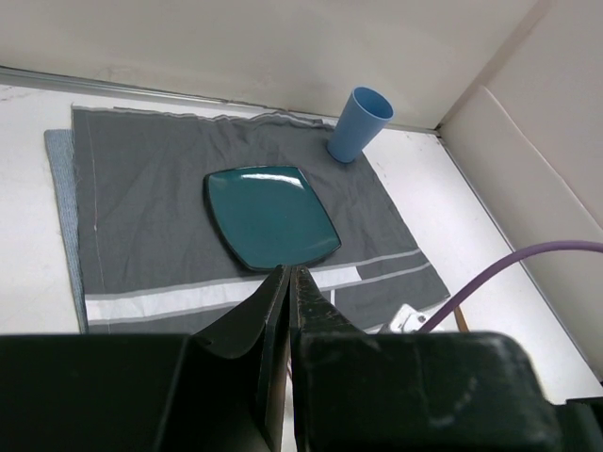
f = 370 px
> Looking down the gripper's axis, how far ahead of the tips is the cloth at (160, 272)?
16.0 centimeters.
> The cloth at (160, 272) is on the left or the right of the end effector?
Left.
